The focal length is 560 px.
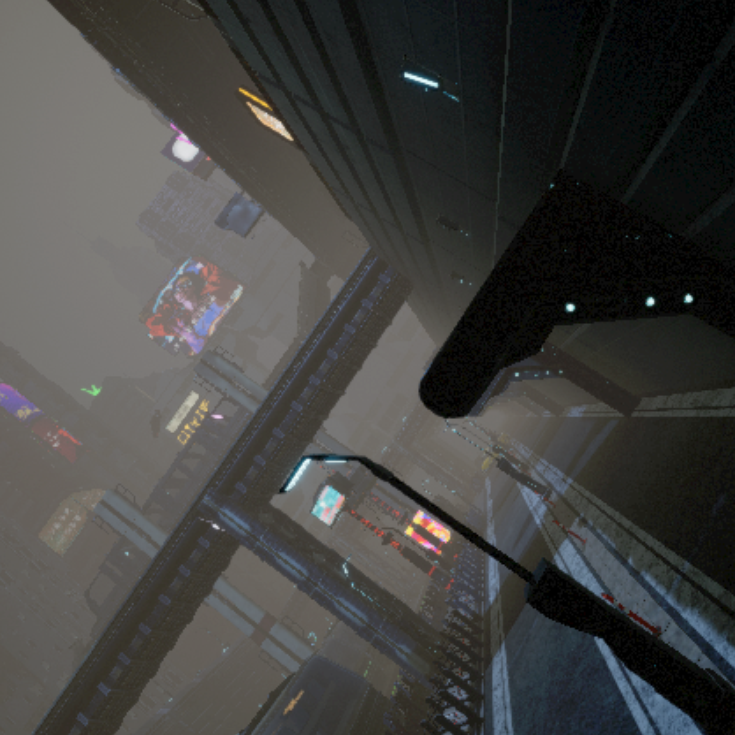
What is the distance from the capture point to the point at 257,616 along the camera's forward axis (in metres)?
48.7

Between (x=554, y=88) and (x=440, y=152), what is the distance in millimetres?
4387

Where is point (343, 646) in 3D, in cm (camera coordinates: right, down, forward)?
(-121, 1920, 4258)

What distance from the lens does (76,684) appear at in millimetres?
25872

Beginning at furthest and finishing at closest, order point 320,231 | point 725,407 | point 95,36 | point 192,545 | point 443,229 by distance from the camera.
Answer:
point 320,231 → point 192,545 → point 95,36 → point 443,229 → point 725,407

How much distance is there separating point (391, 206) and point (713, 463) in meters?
9.95

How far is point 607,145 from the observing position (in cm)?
585

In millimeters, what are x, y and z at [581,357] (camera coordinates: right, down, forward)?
(7040, -380, 17651)

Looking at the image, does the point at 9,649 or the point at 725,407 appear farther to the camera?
the point at 9,649

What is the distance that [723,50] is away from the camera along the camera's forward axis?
377 centimetres

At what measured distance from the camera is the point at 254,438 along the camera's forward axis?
82.5 feet

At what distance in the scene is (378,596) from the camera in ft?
86.2

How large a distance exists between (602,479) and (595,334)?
5391 millimetres

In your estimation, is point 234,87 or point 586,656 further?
point 234,87

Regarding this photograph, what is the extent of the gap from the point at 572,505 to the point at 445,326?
17370 millimetres

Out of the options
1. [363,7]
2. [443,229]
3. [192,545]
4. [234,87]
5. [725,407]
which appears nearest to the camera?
[363,7]

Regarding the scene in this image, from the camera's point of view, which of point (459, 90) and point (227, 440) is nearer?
point (459, 90)

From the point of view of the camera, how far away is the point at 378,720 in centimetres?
2308

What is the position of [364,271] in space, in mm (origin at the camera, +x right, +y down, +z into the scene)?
(36, -4550, 25767)

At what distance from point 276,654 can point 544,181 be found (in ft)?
158

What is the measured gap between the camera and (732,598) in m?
7.30

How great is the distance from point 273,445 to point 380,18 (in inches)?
797

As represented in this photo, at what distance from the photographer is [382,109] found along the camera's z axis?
9.29 meters
